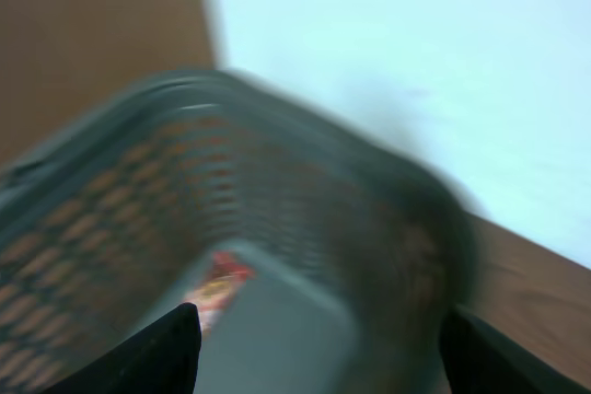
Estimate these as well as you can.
Determine the left-right offset of the grey basket located at <200, 169> from the fingertips. (Unit: cm)
Answer:
12.8 cm left
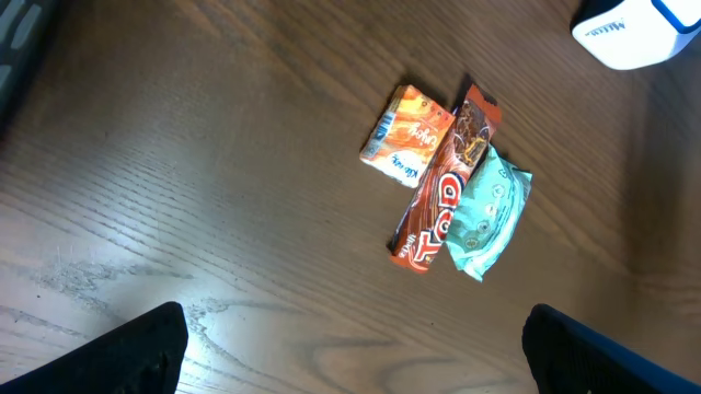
Determine the left-right offset of the packet located at <424, 224> from the fingertips. (Unit: cm)
Answer:
6.7 cm right
